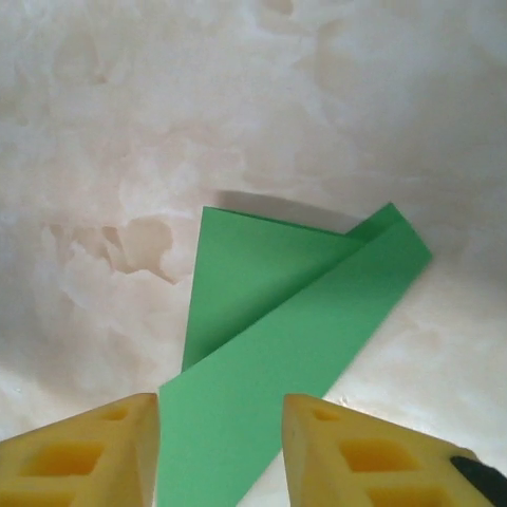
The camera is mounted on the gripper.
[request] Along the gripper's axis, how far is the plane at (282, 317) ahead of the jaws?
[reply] 0.044 metres
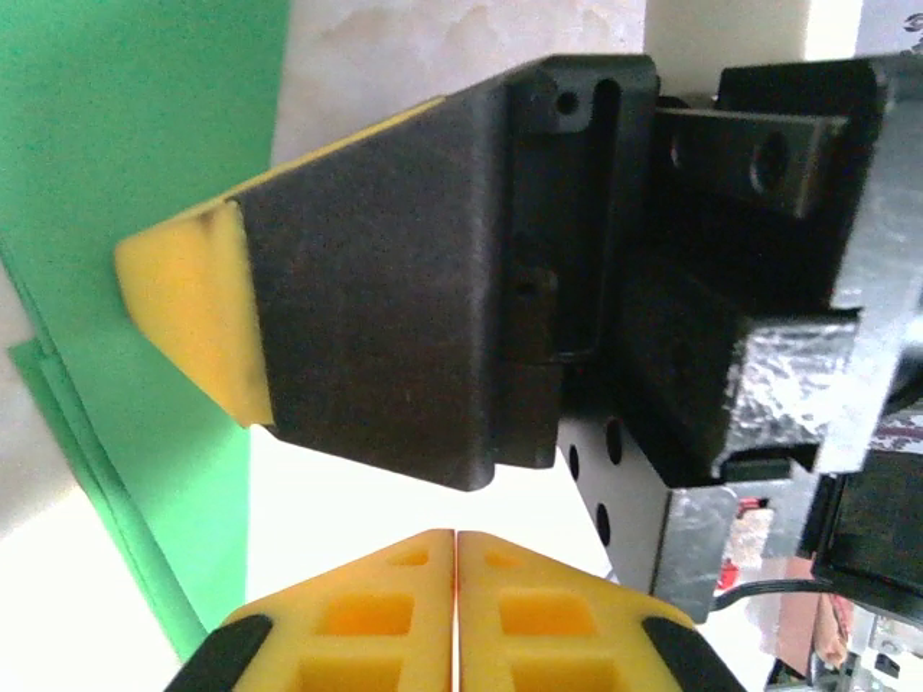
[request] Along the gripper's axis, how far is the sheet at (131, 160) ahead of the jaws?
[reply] 0.033 metres
